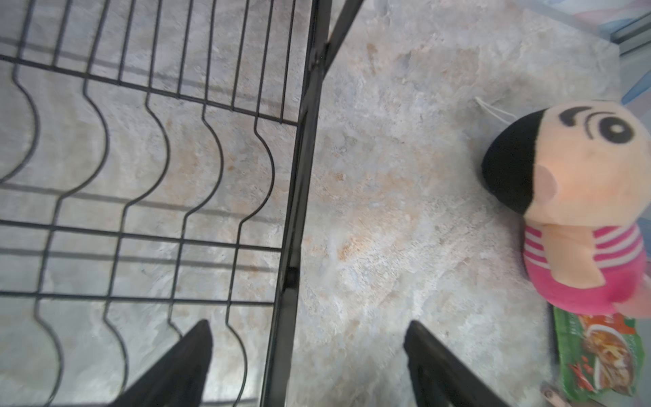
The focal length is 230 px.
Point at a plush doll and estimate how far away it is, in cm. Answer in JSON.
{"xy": [566, 166], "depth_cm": 17.1}
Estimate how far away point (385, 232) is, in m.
0.213
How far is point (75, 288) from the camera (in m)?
0.151
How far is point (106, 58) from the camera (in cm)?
16.0
